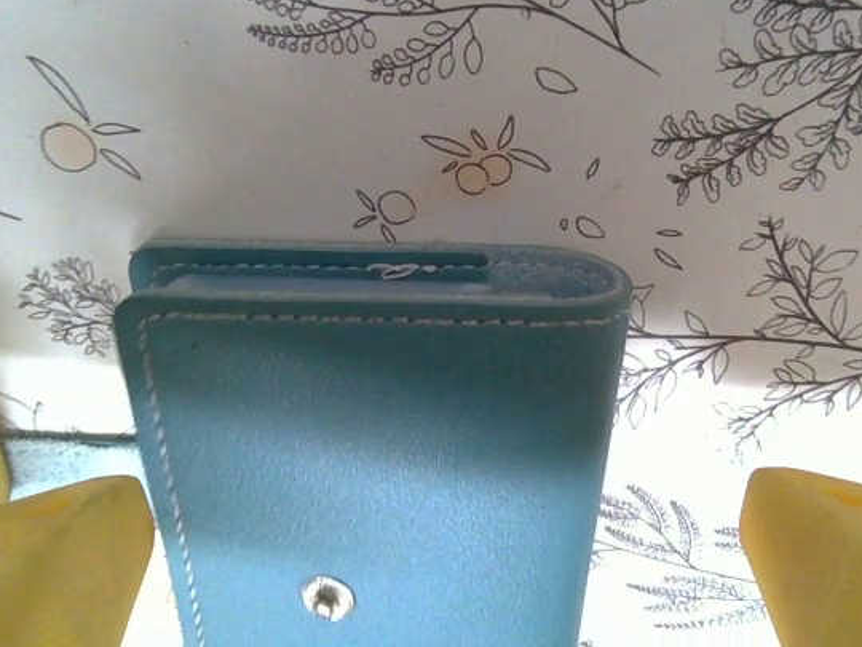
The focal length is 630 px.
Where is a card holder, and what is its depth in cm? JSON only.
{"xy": [387, 456], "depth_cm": 9.0}
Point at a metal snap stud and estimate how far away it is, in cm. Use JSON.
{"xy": [328, 598], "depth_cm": 10.2}
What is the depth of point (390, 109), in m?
0.093
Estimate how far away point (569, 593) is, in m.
0.100
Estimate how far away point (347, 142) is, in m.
0.095
